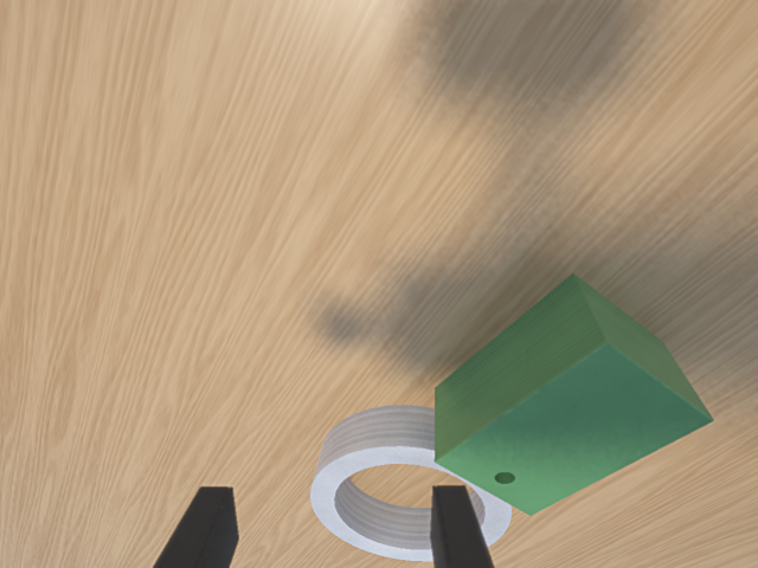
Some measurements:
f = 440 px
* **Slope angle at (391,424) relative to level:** 90 degrees
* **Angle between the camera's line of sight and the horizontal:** 56 degrees
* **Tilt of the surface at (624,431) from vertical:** 90 degrees
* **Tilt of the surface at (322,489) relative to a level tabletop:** 0 degrees
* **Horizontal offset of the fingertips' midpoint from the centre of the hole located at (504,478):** 3.0 in
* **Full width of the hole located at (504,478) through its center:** 0.3 in
